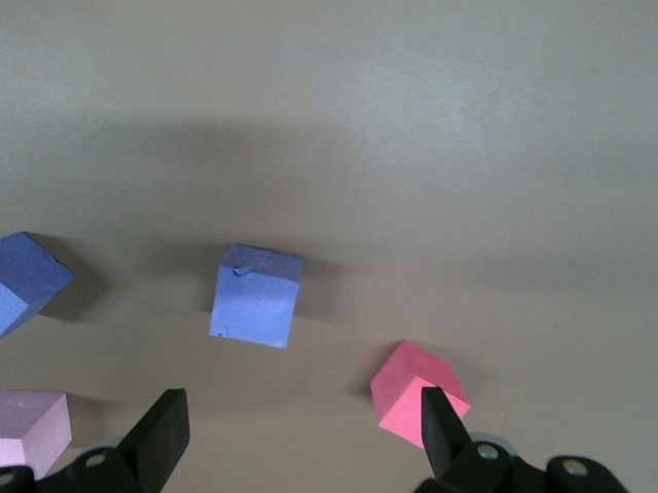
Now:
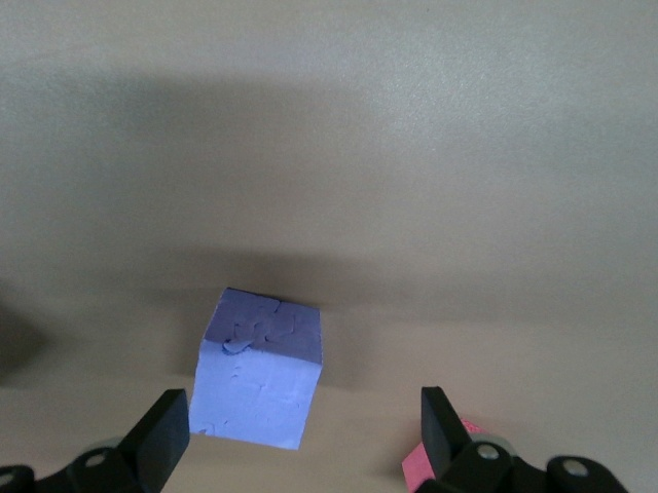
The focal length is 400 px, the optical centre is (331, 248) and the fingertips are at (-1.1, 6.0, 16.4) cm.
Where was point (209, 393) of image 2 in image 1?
[224, 305]
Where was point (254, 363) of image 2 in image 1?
[254, 281]
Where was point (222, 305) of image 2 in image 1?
[232, 251]
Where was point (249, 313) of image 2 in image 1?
[251, 256]
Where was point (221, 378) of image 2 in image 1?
[232, 293]
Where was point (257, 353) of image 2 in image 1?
[256, 275]
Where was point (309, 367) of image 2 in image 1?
[290, 283]
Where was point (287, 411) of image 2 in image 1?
[277, 318]
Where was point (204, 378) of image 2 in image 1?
[220, 293]
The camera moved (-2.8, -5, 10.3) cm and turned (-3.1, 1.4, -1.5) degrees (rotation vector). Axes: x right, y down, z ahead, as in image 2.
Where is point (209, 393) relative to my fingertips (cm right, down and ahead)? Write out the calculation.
Match in image 1: (224, 305)
Lens distortion: small
Corrected for the turn = (224, 305) rotated by (3.1, -1.4, 1.5) degrees = (213, 280)
Disparity in y = 280 - 393 = -113 px
Pixels from centre = 280 - 248 = 32 px
Depth = (focal length * move down - pixels from centre * move ahead) / disparity = (400 * (-5) - 32 * 10.3) / (-113) = (-2000 - 329.6) / (-113) = -2329.6 / (-113) = 20.6 cm
Right of the camera = (x - centre x) * depth / focal length = (209 - 331) * 20.6 / 400 = -6.3 cm
Down from the camera = (y - centre y) * depth / focal length = (393 - 248) * 20.6 / 400 = 7.5 cm
From the fingertips = (right, down, depth) - fingertips = (-6.3, 7.5, 20.6) - (-1.1, 6.0, 16.4) = (-5.2, 1.5, 4.2) cm
Would the fingertips close on that exact spot? no
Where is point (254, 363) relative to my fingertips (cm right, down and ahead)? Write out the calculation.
Match in image 1: (254, 281)
Lens distortion: small
Corrected for the turn = (254, 281) rotated by (3.1, -1.4, 1.5) degrees = (243, 257)
Disparity in y = 257 - 363 = -106 px
Pixels from centre = 257 - 248 = 9 px
Depth = (focal length * move down - pixels from centre * move ahead) / disparity = (400 * (-5) - 9 * 10.3) / (-106) = (-2000 - 92.7) / (-106) = -2092.7 / (-106) = 19.7 cm
Right of the camera = (x - centre x) * depth / focal length = (254 - 331) * 19.7 / 400 = -3.8 cm
Down from the camera = (y - centre y) * depth / focal length = (363 - 248) * 19.7 / 400 = 5.7 cm
From the fingertips = (right, down, depth) - fingertips = (-3.8, 5.7, 19.7) - (-1.1, 6.0, 16.4) = (-2.7, -0.3, 3.3) cm
Would the fingertips close on that exact spot? no
